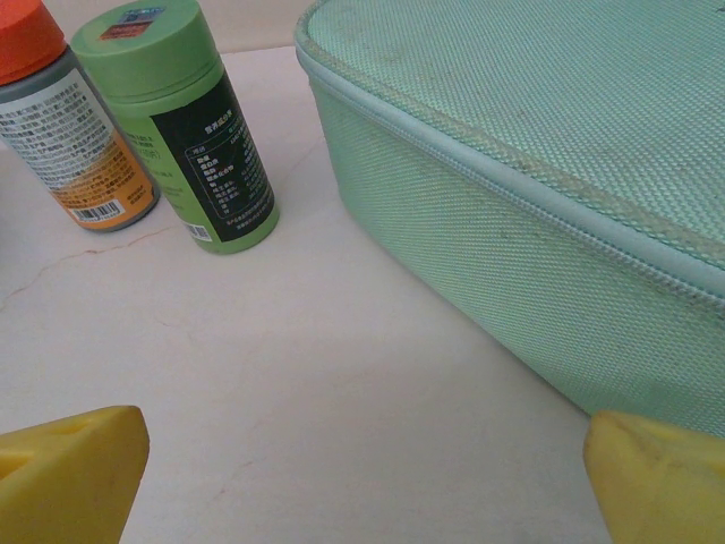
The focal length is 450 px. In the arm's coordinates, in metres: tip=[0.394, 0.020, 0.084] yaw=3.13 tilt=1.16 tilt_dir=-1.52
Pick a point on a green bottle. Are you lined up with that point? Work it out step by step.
Green bottle: pixel (150, 56)
Spot straight below the gripper: (392, 506)
Gap right in the image ≈ -0.071 m
Gap up in the image ≈ 0.119 m
Image right, in the arm's axes = (cos(yaw), sin(yaw)) = (cos(3.13), sin(3.13)) = (-1.000, 0.012)
Image up, in the arm's axes = (-sin(yaw), cos(yaw)) = (-0.012, -1.000)
Move = gap right × image right + gap up × image up = -0.071 × (-1.000, 0.012) + 0.119 × (-0.012, -1.000) = (0.070, -0.120) m
Goal = tip + move = (0.394, 0.020) + (0.070, -0.120) = (0.464, -0.100) m
Distance to move = √(0.070² + (-0.120)²) = 0.139 m
Lined up (within 0.02 m)? 0.139 ≥ 0.02, so no
